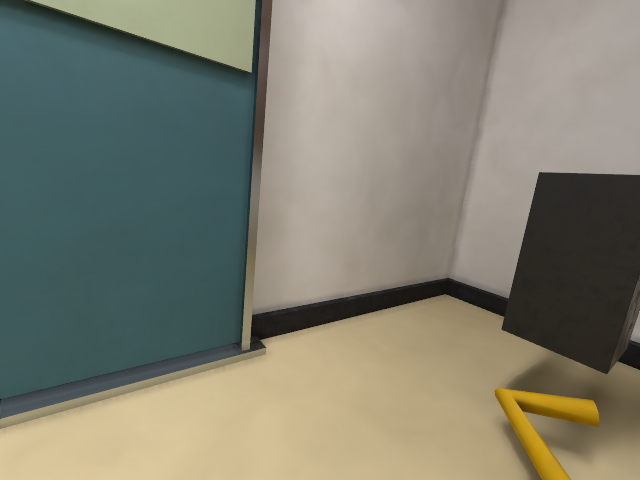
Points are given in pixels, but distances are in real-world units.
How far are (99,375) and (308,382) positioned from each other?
0.691 metres

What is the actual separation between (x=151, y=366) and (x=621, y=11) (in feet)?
8.781

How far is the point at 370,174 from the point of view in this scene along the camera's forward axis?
155.4 centimetres

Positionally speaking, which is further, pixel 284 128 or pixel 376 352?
pixel 376 352

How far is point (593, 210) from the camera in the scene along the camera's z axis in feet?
2.756

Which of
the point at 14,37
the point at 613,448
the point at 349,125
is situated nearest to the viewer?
the point at 14,37

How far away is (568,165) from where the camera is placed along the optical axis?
166.4 centimetres

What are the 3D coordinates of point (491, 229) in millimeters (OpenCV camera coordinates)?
(1168, -72, 2004)

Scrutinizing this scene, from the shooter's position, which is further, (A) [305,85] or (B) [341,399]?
(A) [305,85]

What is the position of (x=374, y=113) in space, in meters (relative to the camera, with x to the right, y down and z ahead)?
(0.274, -0.637, 1.481)

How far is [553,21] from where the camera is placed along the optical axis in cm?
170.0

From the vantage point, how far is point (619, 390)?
4.042 ft

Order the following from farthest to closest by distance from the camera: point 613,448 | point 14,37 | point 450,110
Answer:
point 450,110, point 613,448, point 14,37

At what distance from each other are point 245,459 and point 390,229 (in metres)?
1.318

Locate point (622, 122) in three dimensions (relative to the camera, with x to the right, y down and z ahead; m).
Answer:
(1.529, -0.594, 1.487)

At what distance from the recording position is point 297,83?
1.206 m

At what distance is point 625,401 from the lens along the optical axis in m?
1.163

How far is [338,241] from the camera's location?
4.998 ft

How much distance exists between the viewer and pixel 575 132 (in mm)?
1635

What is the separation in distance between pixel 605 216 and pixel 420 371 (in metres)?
0.820

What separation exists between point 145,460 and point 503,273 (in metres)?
2.078

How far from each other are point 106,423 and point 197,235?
23.01 inches

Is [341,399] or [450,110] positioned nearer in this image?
[341,399]
